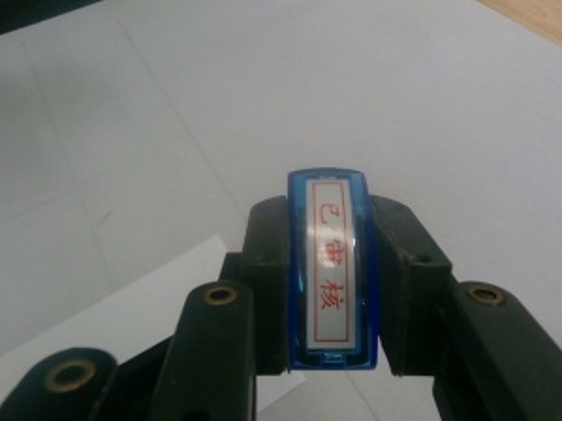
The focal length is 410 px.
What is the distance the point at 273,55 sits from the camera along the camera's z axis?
0.36 metres

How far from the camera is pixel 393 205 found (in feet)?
0.33

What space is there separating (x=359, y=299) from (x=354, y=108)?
0.833 ft

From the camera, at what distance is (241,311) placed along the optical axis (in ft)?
0.22

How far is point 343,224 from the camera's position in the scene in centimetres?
9.3

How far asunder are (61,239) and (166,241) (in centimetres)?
7.5

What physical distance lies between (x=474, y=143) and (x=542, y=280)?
10.6cm

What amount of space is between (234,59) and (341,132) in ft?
0.44

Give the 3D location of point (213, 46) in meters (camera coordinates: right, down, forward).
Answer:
(-0.063, -0.154, 0.383)

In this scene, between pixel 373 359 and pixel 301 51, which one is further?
pixel 301 51

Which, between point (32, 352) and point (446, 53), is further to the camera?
point (446, 53)

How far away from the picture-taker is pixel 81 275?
262 millimetres

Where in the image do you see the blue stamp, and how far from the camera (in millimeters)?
[331, 269], 89 millimeters

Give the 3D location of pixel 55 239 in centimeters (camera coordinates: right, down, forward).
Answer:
(-15.3, 2.0, 28.0)

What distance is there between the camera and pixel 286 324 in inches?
3.12

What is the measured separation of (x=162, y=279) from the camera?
0.26 m

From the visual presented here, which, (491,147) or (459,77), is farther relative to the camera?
(459,77)

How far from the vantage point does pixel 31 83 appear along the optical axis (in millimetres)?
380
